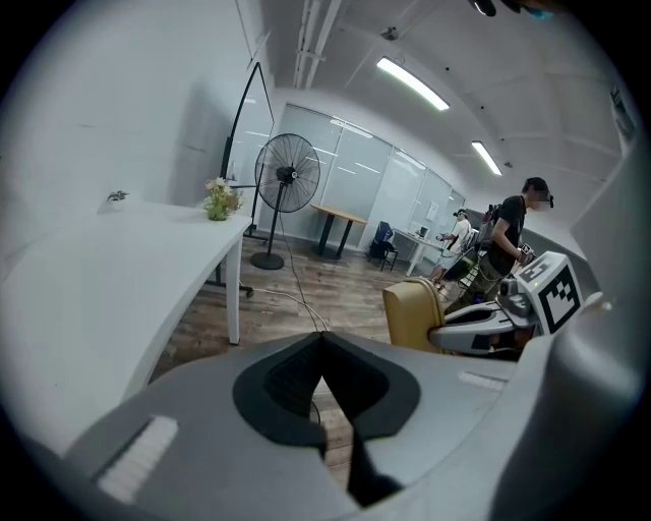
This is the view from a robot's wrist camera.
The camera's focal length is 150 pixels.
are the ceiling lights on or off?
on

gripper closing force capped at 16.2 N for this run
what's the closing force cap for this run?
16.2 N

Depth estimate for the standing fan at (288, 175), please. (in feet) Number only.
4.8

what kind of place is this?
It's an indoor office or lab-type room with white walls and a wood-look floor.

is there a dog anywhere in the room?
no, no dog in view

Give me the range from the camera to the container at (412, 313). (in feet) Number only.
0.6

